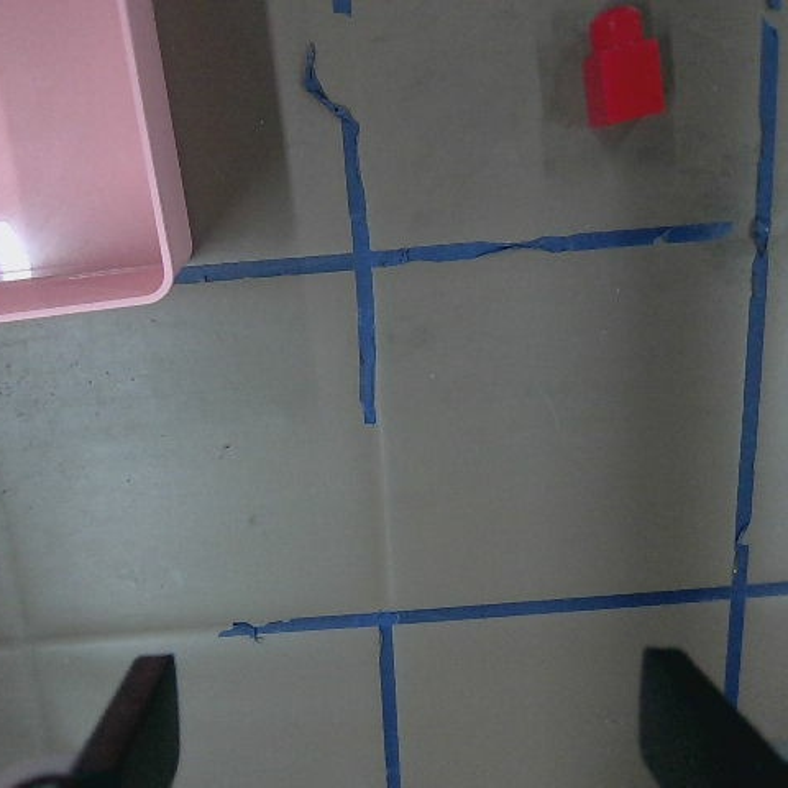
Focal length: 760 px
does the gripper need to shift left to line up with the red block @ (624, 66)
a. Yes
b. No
b. No
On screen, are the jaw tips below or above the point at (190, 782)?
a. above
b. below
a. above
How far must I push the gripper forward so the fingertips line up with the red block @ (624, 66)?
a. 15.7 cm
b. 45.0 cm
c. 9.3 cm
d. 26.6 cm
d. 26.6 cm
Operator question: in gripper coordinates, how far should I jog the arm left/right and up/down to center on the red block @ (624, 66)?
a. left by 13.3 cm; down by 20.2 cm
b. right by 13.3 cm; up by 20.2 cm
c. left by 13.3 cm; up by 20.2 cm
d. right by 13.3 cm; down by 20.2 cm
b. right by 13.3 cm; up by 20.2 cm
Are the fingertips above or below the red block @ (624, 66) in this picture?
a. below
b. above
a. below
